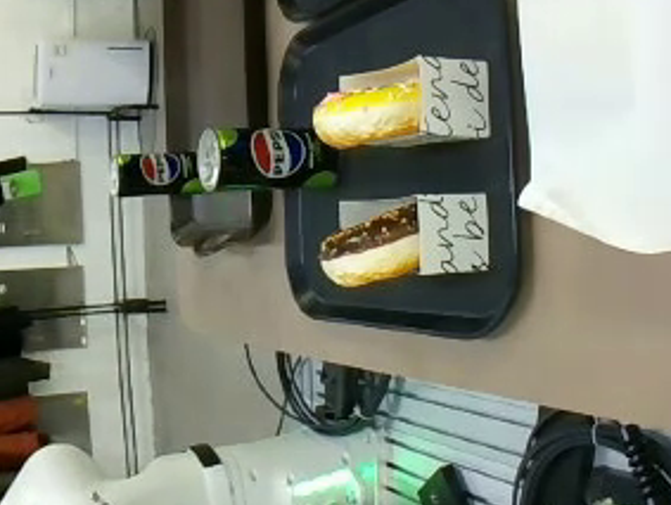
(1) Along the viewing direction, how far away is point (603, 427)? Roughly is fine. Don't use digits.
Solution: Six hundred sixty-two millimetres.
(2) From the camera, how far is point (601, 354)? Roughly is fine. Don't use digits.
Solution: Four hundred eighty-six millimetres.
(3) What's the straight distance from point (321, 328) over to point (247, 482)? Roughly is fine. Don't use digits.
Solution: Three hundred seven millimetres.
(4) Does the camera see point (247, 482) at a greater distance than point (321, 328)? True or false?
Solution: True.
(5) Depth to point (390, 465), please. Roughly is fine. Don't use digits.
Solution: Nine hundred eighty millimetres.
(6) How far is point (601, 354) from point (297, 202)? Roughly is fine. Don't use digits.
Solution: Three hundred ninety-eight millimetres.
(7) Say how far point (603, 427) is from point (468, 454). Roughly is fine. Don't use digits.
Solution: Two hundred fifteen millimetres.
